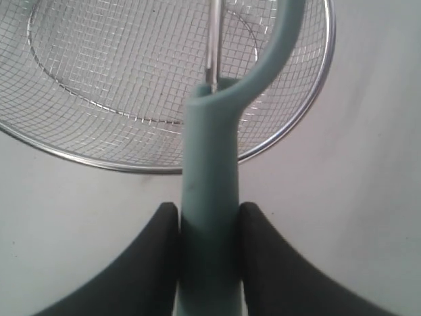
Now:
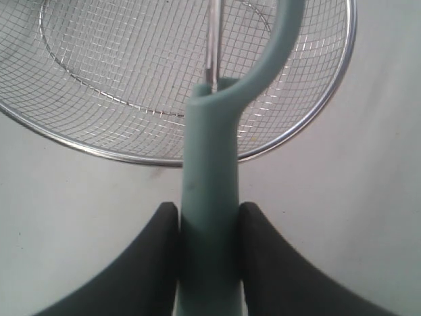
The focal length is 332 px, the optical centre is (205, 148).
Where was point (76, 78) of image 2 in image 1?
[64, 88]
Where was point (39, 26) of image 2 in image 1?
[27, 37]
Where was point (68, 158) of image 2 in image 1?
[59, 167]
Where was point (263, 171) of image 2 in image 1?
[251, 175]
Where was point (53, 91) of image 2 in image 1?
[42, 101]
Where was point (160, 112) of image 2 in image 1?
[149, 120]
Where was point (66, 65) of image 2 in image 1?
[55, 76]
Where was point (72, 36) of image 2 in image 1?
[60, 46]
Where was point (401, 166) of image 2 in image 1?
[383, 167]
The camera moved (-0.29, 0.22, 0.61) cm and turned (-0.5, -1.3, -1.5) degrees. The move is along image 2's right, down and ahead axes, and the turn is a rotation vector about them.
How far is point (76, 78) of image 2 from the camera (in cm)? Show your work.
In image 1: (64, 88)
Lens distortion: small
With the camera's turn undone = (64, 88) rotated by (0.5, 1.3, 1.5) degrees = (74, 82)
Shift in y = 82 - 78 = 4 px, too small to triangulate
Depth ~ 30.2 cm
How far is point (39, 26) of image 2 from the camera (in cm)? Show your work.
In image 1: (27, 37)
Lens distortion: small
With the camera's turn undone = (27, 37) rotated by (0.5, 1.3, 1.5) degrees = (39, 31)
Shift in y = 31 - 26 = 5 px, too small to triangulate
Depth ~ 31.1 cm
